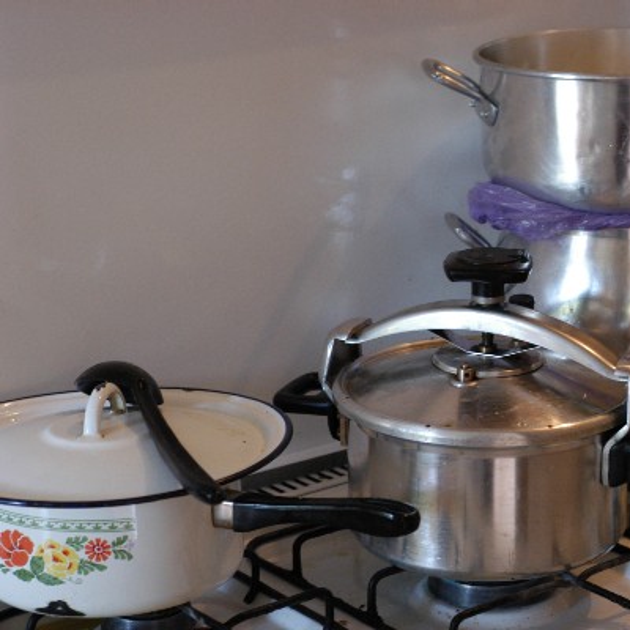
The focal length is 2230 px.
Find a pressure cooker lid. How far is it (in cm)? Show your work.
Position in the image: (476, 400)
Edges: (334, 391), (624, 407)
Apparent size = √((624 − 334)² + (407 − 391)²) = 290 px
Actual size ≈ 23.3 cm
Depth = focal length × actual size ÷ apparent size = 2230 × 23.3 ÷ 290 = 179.2 cm
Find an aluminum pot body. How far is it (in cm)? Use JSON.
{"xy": [622, 114], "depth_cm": 191.8}
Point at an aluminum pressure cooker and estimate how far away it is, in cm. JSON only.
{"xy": [492, 427], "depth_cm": 174.3}
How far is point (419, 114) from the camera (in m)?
2.136
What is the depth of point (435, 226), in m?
2.184
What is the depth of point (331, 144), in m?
2.082
